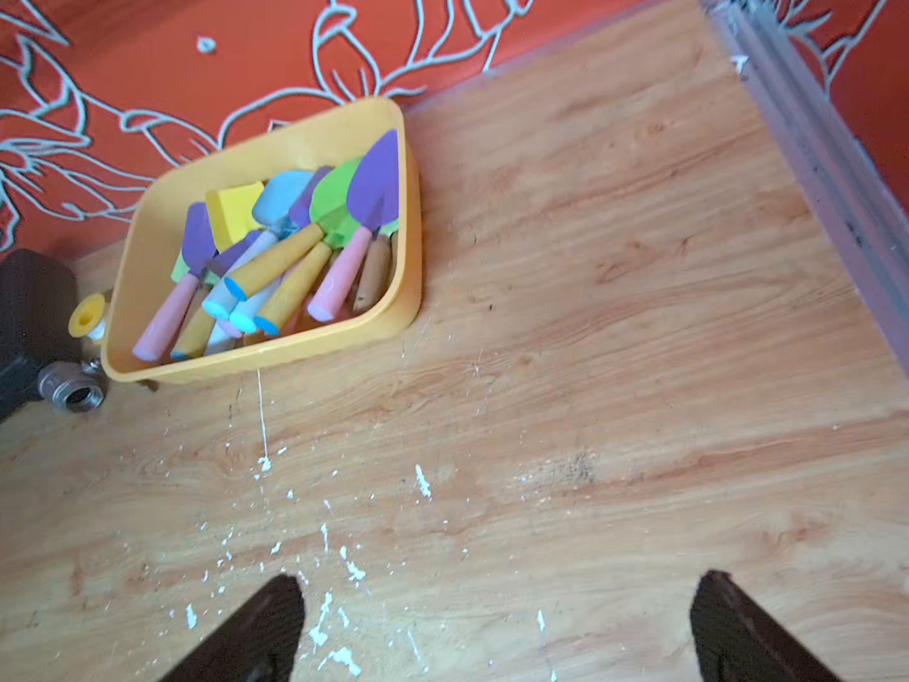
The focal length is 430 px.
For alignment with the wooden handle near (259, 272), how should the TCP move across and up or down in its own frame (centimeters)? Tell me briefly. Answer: It's 22.6 cm to the left and 2.8 cm down.
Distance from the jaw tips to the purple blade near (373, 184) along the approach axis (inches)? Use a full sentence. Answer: For the fingertips to be even with the purple blade near (373, 184), the arm must advance 16.7 in.
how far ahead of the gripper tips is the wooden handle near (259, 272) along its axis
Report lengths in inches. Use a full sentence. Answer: In the gripper's forward direction, the gap from the tips to the wooden handle near (259, 272) measures 12.7 in.
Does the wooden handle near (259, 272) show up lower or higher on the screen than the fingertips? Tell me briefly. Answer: The wooden handle near (259, 272) is higher in the photo.
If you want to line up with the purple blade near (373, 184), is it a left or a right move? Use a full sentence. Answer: To bring the tool in line with the purple blade near (373, 184), nudge it left.
